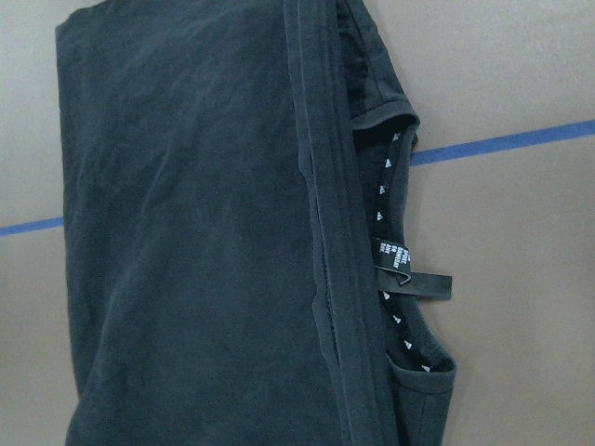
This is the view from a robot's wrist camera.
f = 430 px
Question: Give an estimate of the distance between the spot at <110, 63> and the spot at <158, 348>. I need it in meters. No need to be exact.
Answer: approximately 0.29 meters

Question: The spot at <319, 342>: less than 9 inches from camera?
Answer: no

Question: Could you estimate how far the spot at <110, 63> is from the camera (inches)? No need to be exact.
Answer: approximately 17 inches

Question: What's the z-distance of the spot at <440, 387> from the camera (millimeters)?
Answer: approximately 288 millimeters

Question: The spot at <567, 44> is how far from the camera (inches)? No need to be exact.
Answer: approximately 11 inches

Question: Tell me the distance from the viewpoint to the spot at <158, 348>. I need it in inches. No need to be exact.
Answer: approximately 15 inches

